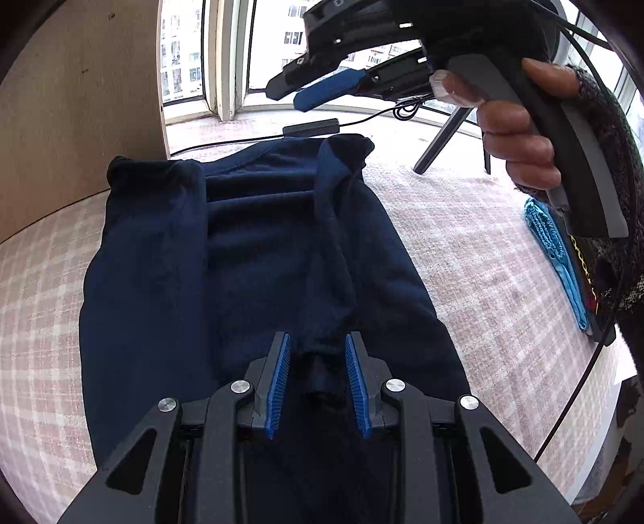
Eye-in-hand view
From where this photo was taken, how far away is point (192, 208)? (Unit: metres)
0.169

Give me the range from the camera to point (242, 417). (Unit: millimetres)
62

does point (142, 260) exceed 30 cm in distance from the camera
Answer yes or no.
no

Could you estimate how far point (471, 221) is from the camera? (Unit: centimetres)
25.8

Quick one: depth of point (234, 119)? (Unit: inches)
11.6

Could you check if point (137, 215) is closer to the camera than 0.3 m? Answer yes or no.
yes

